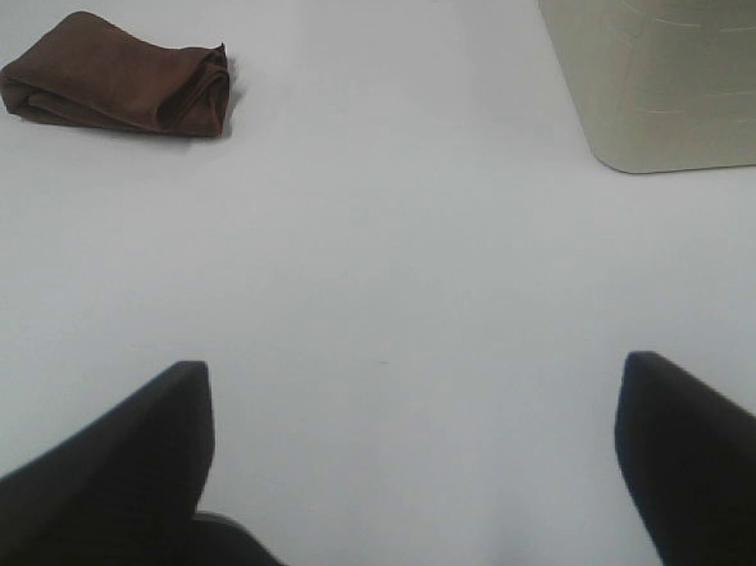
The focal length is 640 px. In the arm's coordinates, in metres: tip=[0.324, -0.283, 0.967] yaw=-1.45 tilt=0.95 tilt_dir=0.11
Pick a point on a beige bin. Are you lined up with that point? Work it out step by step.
Beige bin: pixel (687, 50)
Going straight down, the gripper lands: below the image
Error right in the image ≈ 0.167 m
Error up in the image ≈ 0.255 m
Image right, in the arm's axes = (cos(yaw), sin(yaw)) = (cos(-1.45), sin(-1.45)) = (0.121, -0.993)
Image up, in the arm's axes = (-sin(yaw), cos(yaw)) = (0.993, 0.121)
Move = error right × image right + error up × image up = 0.167 × (0.121, -0.993) + 0.255 × (0.993, 0.121) = (0.273, -0.135) m
New position = tip + move = (0.324, -0.283) + (0.273, -0.135) = (0.597, -0.418) m
Length of the move = √(0.273² + (-0.135)²) = 0.305 m
Lined up (within 0.02 m)? 0.305 ≥ 0.02, so no
